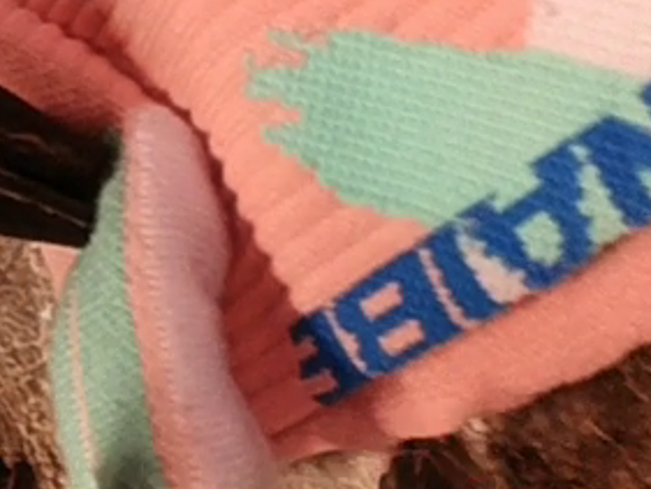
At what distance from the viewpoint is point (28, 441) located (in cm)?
15.5

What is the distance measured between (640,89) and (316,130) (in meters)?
0.04

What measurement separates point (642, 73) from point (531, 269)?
0.078 ft

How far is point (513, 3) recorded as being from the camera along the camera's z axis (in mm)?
81

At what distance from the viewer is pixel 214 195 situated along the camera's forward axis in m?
0.10

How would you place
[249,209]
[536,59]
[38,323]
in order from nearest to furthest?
1. [536,59]
2. [249,209]
3. [38,323]

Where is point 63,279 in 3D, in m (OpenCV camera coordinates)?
(-0.037, 0.005, 0.108)

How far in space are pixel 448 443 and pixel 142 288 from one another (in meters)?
0.05

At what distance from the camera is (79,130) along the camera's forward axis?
0.357 ft

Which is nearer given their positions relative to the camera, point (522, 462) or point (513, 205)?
point (513, 205)

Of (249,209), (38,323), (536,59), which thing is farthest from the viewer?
(38,323)

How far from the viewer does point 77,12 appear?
0.374 feet

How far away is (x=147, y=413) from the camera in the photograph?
0.09 meters

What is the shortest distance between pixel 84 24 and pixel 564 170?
75 millimetres

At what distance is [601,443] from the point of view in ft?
0.32

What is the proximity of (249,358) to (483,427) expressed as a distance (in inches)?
1.32

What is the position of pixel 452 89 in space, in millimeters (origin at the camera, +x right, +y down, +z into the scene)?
(14, -17, 86)

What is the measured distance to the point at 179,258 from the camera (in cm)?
9.7

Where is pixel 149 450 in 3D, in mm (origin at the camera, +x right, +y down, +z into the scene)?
(-20, 24, 88)

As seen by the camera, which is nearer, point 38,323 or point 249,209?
point 249,209

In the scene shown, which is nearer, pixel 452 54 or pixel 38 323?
pixel 452 54

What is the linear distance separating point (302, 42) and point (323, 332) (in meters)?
0.04

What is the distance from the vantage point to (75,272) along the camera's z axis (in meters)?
0.10
